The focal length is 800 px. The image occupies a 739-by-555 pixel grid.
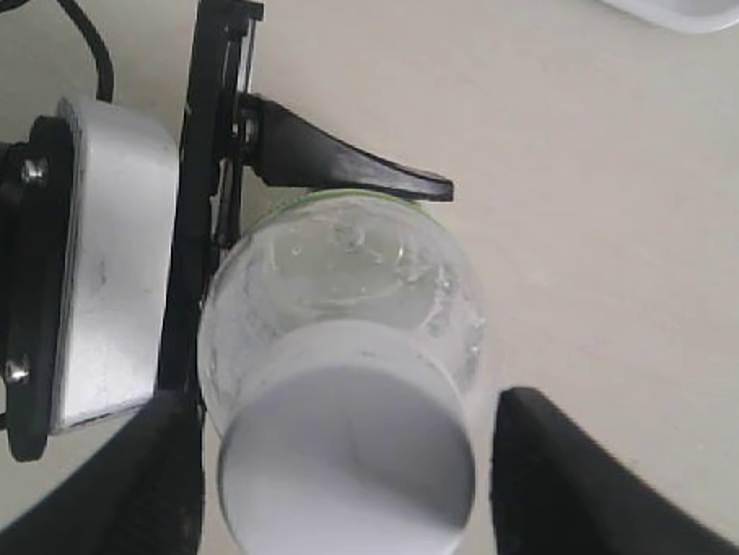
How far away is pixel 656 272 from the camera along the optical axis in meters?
0.339

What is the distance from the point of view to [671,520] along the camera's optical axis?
85 millimetres

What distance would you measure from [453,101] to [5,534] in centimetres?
28.9

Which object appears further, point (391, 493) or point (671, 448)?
point (671, 448)

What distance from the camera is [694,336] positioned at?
33.9cm

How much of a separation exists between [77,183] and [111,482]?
0.089 metres

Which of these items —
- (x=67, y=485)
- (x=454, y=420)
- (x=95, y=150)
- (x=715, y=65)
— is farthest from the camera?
(x=715, y=65)

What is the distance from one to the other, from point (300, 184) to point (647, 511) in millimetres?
169

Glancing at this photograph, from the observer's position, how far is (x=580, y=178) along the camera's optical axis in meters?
0.339

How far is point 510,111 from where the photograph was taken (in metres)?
0.340

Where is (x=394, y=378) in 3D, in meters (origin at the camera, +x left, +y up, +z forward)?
(-0.004, -0.014, 0.115)

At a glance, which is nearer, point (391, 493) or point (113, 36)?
point (391, 493)

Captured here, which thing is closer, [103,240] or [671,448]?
[103,240]

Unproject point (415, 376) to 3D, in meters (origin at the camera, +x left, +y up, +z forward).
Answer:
(-0.007, -0.014, 0.116)

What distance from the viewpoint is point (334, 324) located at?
0.128 m

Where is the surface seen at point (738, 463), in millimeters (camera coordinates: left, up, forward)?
(-149, -75, 341)

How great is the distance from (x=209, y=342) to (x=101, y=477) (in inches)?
3.28

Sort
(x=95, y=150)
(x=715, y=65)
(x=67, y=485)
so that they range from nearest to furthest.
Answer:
(x=67, y=485)
(x=95, y=150)
(x=715, y=65)

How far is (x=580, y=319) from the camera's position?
0.342 m

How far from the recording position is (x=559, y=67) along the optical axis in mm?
337

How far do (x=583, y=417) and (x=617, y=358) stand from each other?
0.028 metres

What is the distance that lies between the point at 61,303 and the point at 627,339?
0.804ft

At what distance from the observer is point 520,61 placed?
0.338 metres
